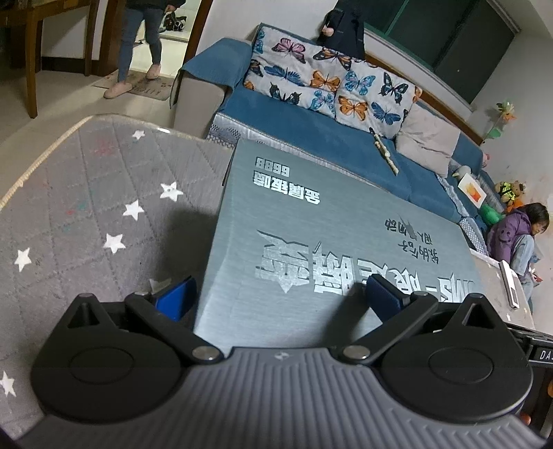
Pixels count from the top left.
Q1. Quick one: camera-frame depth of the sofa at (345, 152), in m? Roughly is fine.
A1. ~1.24 meters.

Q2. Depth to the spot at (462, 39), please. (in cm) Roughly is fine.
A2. ~172 centimeters.

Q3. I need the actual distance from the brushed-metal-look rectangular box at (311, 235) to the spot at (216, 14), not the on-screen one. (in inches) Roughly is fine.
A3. ~71 inches.

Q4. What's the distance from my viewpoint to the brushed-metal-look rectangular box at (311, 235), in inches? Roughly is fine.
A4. ~6 inches.

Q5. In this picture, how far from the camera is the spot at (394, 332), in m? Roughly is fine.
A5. ~0.07 meters.

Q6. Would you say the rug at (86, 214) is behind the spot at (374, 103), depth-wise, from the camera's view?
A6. No.

